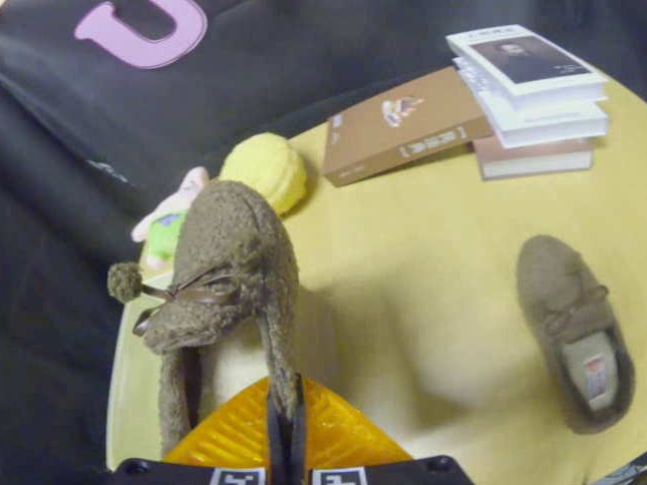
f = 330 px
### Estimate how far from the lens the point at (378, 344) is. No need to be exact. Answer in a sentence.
From the viewpoint of this photo, the point at (378, 344) is 36 centimeters away.

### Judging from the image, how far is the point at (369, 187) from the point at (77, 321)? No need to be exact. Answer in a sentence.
The segment joining the point at (369, 187) and the point at (77, 321) has a length of 78 centimeters.

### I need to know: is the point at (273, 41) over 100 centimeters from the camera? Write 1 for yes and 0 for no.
0

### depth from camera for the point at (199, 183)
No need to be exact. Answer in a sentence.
The depth of the point at (199, 183) is 69 centimeters.

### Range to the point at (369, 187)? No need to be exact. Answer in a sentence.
As far as I can tell, the point at (369, 187) is 52 centimeters from the camera.

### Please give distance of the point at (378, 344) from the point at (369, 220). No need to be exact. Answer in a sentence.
A straight line from the point at (378, 344) to the point at (369, 220) would be 21 centimeters long.

